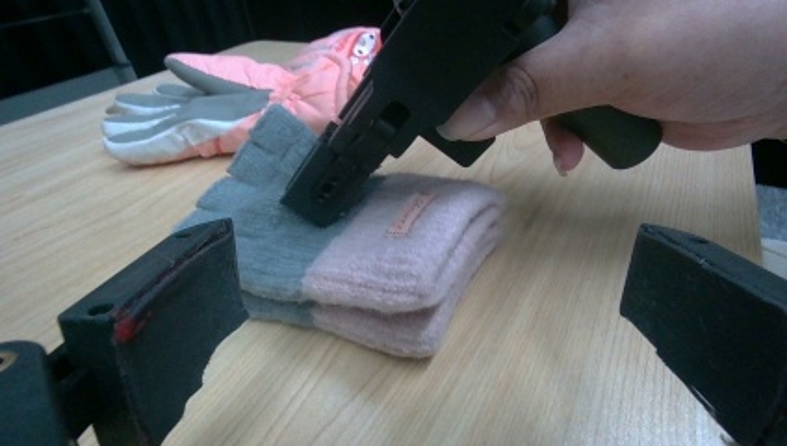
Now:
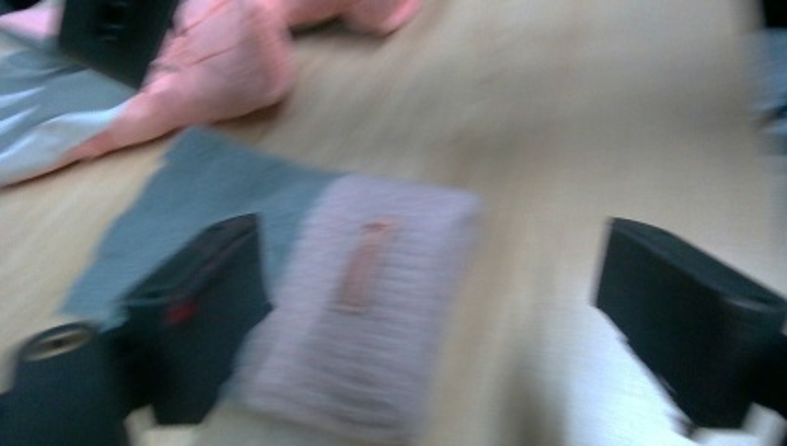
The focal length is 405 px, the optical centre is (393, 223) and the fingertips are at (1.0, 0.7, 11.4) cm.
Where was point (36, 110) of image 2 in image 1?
[175, 116]
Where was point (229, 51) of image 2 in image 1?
[326, 93]
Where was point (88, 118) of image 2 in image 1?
[211, 124]
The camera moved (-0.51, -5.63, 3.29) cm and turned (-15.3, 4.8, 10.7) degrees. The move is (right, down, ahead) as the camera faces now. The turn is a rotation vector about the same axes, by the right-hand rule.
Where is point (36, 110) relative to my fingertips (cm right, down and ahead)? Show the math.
Match in image 1: (175, 116)
Lens distortion: small
With the camera's turn undone = (175, 116) rotated by (15.3, -4.8, -10.7) degrees = (73, 34)
Disparity in y = 34 - 110 = -76 px
Pixels from centre = 34 - 223 = -189 px
Depth = (focal length × move down - pixels from centre × move ahead) / disparity = (405 × (-5.63) - (-189) × 3.29) / (-76) = (-2280.15 - (-621.81)) / (-76) = -1658.34 / (-76) = 21.8 cm
Right of the camera ≈ -19.5 cm
Down from the camera ≈ -6.1 cm
From the fingertips = (right, down, depth) - fingertips = (-19.5, -6.1, 21.8) - (1.0, 0.7, 11.4) = (-20.5, -6.8, 10.4) cm
If I closed now, would that point be between the fingertips? no
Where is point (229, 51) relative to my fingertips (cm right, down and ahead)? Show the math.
Match in image 1: (326, 93)
Lens distortion: small
With the camera's turn undone = (326, 93) rotated by (15.3, -4.8, -10.7) degrees = (241, -23)
Disparity in y = -23 - 51 = -74 px
Pixels from centre = -23 - 223 = -246 px
Depth = (focal length × move down - pixels from centre × move ahead) / disparity = (405 × (-5.63) - (-246) × 3.29) / (-74) = (-2280.15 - (-809.34)) / (-74) = -1470.81 / (-74) = 19.9 cm
Right of the camera ≈ -8.2 cm
Down from the camera ≈ -8.6 cm
From the fingertips = (right, down, depth) - fingertips = (-8.2, -8.6, 19.9) - (1.0, 0.7, 11.4) = (-9.2, -9.3, 8.5) cm
If I closed now, would that point be between the fingertips? no
